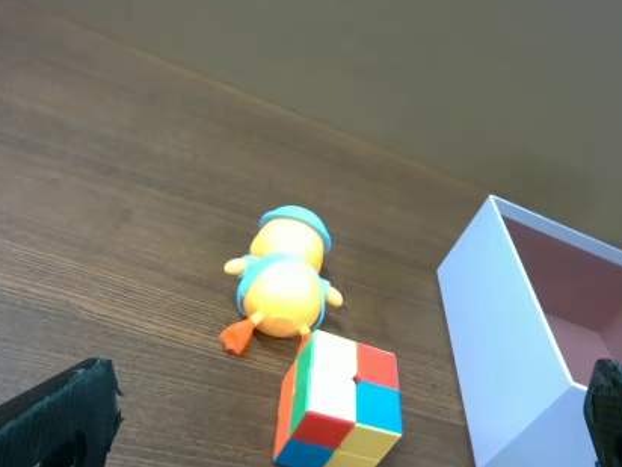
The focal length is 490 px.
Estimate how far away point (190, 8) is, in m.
0.541
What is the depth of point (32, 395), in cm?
7.6
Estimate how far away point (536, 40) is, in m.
0.561
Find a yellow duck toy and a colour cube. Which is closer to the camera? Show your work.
Yellow duck toy: pixel (284, 293), depth: about 29.0 cm
Colour cube: pixel (338, 425), depth: about 22.6 cm
Comparison: 22.6 < 29.0
Closer: colour cube
